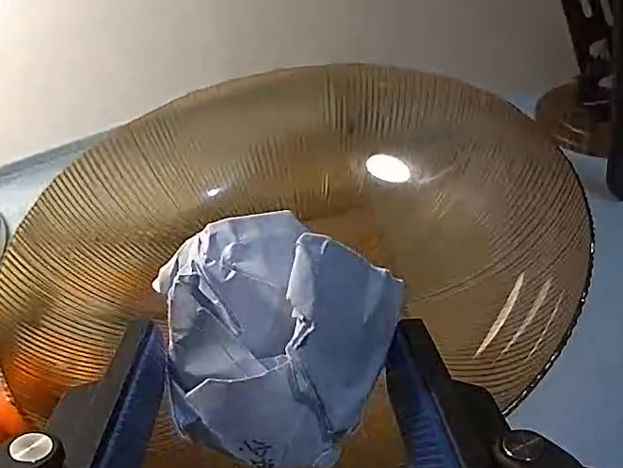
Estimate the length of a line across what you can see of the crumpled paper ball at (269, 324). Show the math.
Actual size ≈ 4.6 cm
Edge pixels: (212, 448), (313, 232)
Size in the image = sqrt((313 - 212)^2 + (448 - 232)^2) = 238 px
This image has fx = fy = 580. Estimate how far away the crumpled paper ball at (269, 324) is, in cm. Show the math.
Depth = focal length * actual size / size in the image = 580 * 4.6 / 238 = 11.2 cm
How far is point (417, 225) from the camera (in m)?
0.32
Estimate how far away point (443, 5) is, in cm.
38.3
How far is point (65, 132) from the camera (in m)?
0.43
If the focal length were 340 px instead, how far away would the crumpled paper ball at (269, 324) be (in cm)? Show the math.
Depth = focal length * actual size / size in the image = 340 * 4.6 / 238 = 6.6 cm
